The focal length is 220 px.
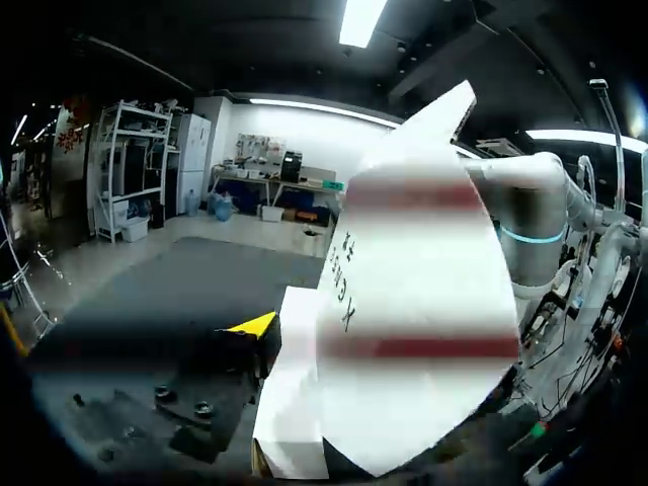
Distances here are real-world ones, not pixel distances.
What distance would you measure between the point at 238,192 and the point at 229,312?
432.4 cm

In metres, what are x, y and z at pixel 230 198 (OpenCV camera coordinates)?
(-1.751, -0.709, 3.606)

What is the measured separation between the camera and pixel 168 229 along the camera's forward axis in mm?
2608

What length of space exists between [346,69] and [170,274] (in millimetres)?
4459

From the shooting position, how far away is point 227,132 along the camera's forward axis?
432.6 centimetres

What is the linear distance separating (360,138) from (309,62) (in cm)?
214.8

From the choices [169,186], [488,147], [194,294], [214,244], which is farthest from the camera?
[488,147]

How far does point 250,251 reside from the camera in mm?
658

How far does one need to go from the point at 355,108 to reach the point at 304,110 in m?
1.213

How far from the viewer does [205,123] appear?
3.410 metres

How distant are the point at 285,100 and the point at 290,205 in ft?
7.813

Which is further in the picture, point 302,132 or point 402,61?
point 302,132

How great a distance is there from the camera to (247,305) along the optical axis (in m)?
0.401

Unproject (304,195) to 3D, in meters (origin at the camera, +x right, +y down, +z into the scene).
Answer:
(-0.455, -0.877, 4.427)

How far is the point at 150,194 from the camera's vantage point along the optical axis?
2.449 meters

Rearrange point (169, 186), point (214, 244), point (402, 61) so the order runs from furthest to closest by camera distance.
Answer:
point (169, 186), point (402, 61), point (214, 244)

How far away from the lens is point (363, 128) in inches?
178.20

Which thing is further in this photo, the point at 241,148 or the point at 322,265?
the point at 241,148

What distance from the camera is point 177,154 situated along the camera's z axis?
2.919 metres

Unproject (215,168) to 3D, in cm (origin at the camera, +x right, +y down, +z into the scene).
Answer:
(-241.8, -150.8, 405.8)

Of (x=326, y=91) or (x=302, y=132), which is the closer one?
(x=326, y=91)

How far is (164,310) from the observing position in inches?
12.12

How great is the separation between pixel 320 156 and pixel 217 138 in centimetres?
242.1
